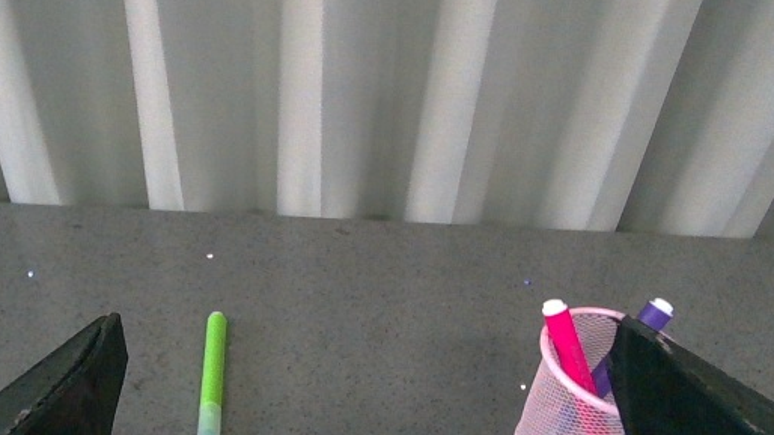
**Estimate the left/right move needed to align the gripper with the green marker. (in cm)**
left: 7.9 cm

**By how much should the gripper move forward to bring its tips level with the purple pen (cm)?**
about 21.2 cm

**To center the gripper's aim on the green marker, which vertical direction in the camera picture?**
down

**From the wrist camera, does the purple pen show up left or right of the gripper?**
right

